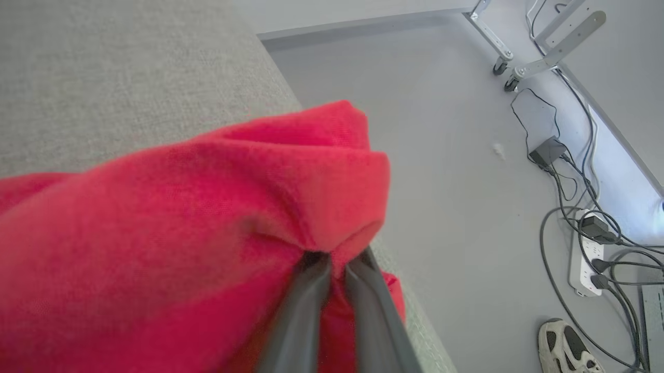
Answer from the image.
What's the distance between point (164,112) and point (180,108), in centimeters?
Approx. 1.2 cm.

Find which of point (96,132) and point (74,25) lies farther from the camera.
Point (74,25).

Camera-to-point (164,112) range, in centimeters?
Approx. 16.8 cm.

